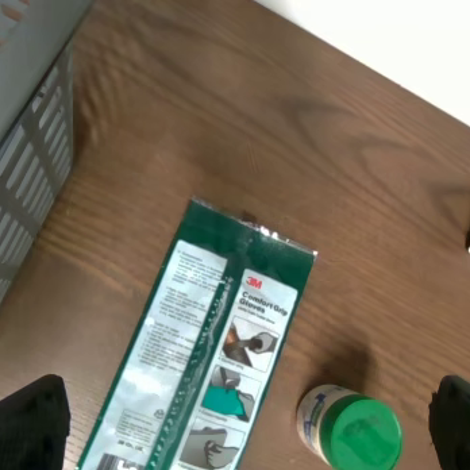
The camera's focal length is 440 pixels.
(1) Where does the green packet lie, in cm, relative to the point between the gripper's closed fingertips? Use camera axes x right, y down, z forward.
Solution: (-5.5, 10.1, 29.9)
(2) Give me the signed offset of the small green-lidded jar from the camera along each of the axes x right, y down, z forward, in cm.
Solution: (8.2, 15.2, 35.8)
